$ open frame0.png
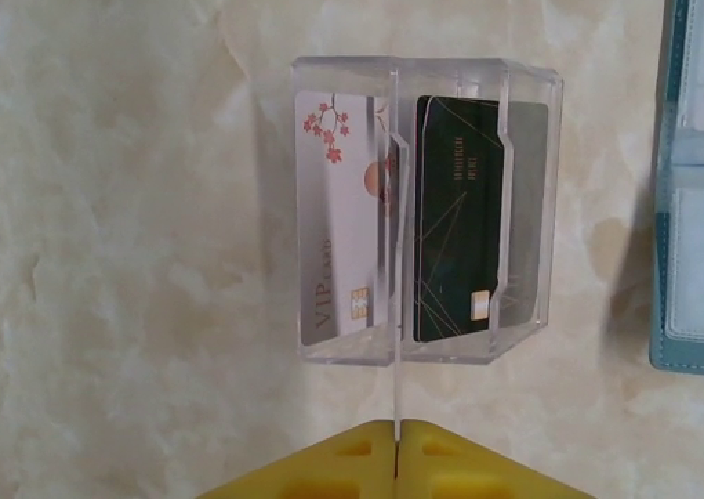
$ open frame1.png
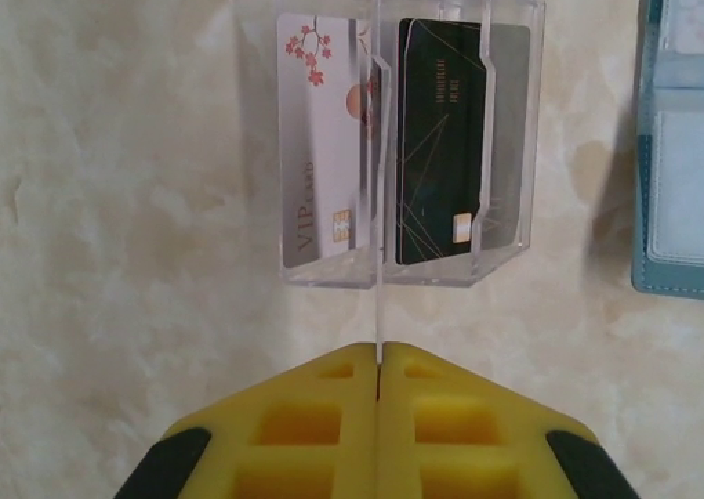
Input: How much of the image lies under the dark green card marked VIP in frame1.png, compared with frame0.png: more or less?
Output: More.
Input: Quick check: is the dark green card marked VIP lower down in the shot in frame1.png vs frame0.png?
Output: No.
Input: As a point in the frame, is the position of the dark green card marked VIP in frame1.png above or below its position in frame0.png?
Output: Above.
